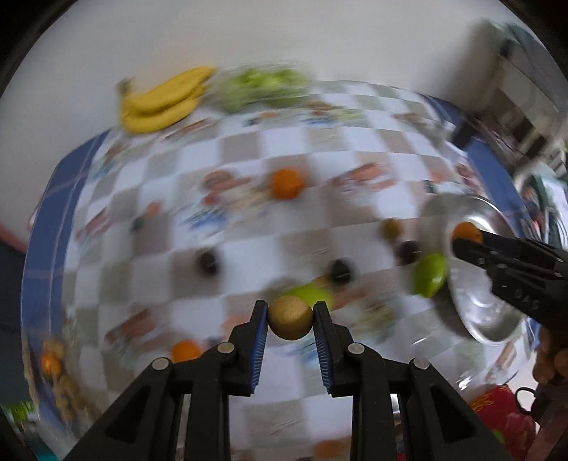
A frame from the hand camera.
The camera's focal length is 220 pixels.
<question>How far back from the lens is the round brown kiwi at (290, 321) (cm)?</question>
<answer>approx. 10.6 cm</answer>
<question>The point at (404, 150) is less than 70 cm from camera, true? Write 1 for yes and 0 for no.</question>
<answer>1</answer>
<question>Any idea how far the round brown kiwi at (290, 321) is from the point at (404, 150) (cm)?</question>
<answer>approx. 35.3 cm</answer>
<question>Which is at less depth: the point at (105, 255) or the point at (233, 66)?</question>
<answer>the point at (105, 255)</answer>
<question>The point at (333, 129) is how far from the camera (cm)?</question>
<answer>approx. 31.8 cm</answer>
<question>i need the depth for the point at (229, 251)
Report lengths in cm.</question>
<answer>approx. 24.6 cm</answer>
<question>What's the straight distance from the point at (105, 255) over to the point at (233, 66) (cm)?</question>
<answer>approx. 43.6 cm</answer>
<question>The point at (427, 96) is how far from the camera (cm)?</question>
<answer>approx. 39.6 cm</answer>
